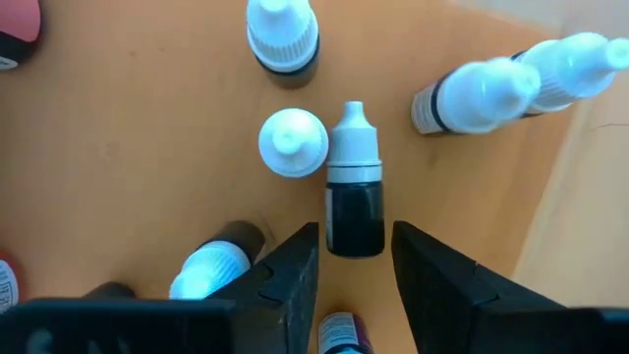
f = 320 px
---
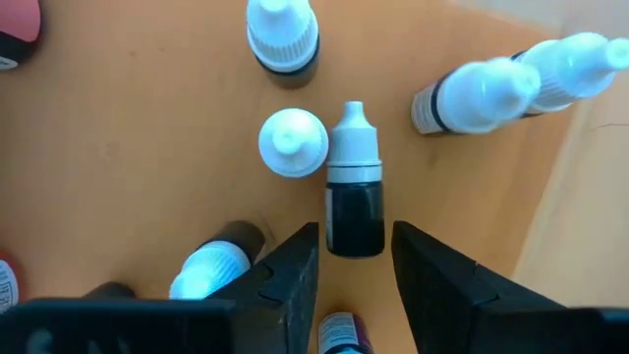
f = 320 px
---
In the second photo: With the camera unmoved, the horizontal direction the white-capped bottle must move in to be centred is left.
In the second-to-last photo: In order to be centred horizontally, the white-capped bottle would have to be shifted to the left.
